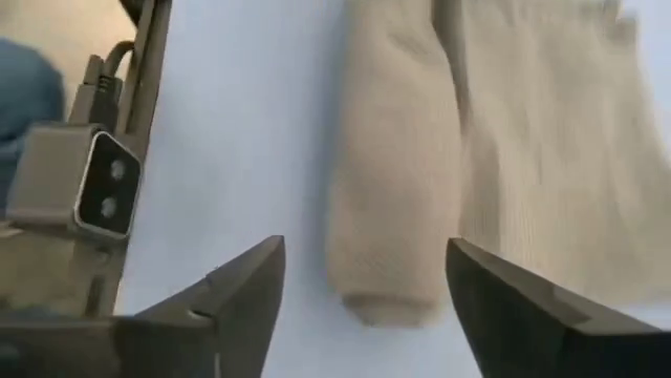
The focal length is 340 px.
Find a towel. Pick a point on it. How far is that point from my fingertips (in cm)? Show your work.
Where the fingertips would meet: at (367, 248), depth ≈ 10.9 cm
Towel: at (394, 185), depth ≈ 16.7 cm
Ahead = object depth − fingertip depth = 16.7 − 10.9 = 5.8 cm
Right of the fingertips ≈ 1.9 cm
Down from the fingertips ≈ -2.1 cm
Total distance = √(ahead² + right² + down²) = √(5.8² + 1.9² + (-2.1)²) = 6.5 cm
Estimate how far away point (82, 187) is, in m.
0.139
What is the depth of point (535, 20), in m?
0.256
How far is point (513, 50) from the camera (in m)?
0.247
